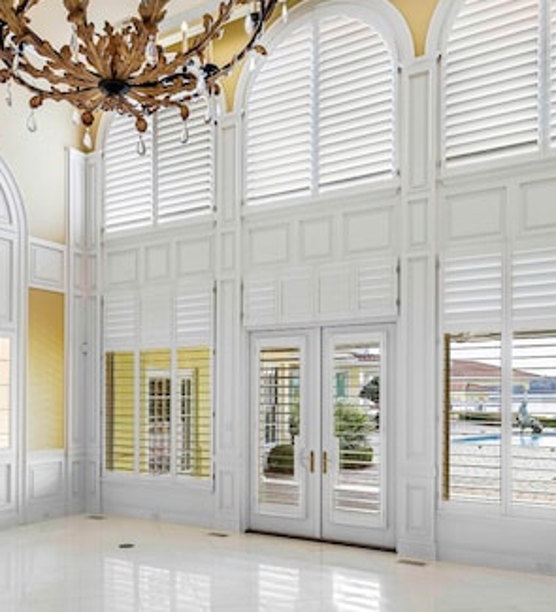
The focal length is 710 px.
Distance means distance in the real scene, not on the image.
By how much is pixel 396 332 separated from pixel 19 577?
378 cm

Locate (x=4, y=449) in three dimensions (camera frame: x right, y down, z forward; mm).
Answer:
(-2835, 1487, 7101)

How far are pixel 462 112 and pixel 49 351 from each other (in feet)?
16.1

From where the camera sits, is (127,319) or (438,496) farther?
(127,319)

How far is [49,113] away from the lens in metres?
7.95

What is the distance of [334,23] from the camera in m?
7.09

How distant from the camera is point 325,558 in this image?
20.0 ft

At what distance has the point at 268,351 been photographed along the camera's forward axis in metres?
7.21

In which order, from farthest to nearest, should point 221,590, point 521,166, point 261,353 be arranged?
point 261,353, point 521,166, point 221,590

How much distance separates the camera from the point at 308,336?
699 cm

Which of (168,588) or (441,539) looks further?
(441,539)

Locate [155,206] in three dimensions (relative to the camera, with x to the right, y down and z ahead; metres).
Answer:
(-1.41, -1.13, 8.00)

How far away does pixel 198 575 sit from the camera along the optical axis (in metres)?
5.47

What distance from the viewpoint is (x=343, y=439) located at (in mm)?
6731

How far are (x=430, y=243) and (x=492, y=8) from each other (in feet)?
6.77

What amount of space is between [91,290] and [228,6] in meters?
5.06

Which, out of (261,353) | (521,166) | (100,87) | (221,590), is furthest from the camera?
(261,353)

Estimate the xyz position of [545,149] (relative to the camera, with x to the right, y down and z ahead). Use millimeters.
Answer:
(2159, -1264, 5973)

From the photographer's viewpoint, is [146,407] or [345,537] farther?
[146,407]

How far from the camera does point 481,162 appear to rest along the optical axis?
6.22 metres

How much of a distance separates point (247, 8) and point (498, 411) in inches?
179

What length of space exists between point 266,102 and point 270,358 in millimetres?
2650

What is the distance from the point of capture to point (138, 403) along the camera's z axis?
791 centimetres
